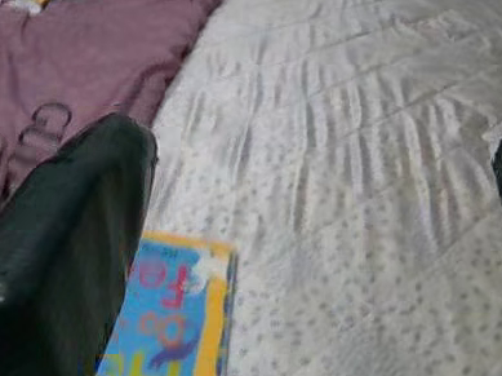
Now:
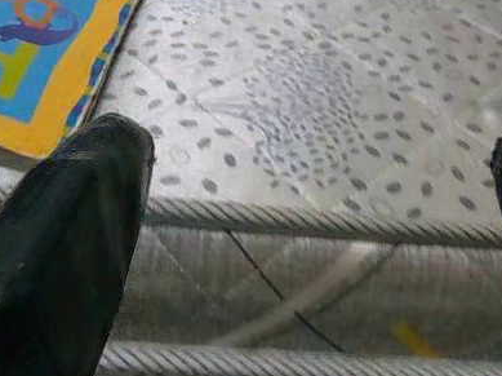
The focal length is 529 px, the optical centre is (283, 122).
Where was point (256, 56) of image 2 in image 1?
[329, 334]
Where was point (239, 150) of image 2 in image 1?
out of view
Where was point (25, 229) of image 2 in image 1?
on the gripper
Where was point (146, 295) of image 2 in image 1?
out of view
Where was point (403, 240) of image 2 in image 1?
out of view
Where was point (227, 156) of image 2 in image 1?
out of view
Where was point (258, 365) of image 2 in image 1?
out of view
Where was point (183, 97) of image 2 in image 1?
out of view
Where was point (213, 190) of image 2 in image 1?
out of view
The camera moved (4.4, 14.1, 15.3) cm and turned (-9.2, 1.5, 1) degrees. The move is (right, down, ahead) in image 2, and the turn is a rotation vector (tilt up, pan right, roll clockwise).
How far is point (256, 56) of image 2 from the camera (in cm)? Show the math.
Same point in image 1: (329, 334)
Lens distortion: small
With the camera's turn undone = (329, 334) rotated by (9.2, -1.5, -1) degrees = (316, 240)
Disparity in y = 240 − 56 = 184 px
Pixels from centre = 240 − 122 = 118 px
Depth = (focal length × move down − pixels from centre × move ahead) / disparity = (529 × 14.1 − 118 × 15.3) / 184 = (7458.9 − 1805.4) / 184 = 5653.5 / 184 = 30.7 cm
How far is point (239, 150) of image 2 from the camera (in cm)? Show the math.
Same point in image 1: out of view, so can't triangulate
Depth by eye ≈ 25.3 cm
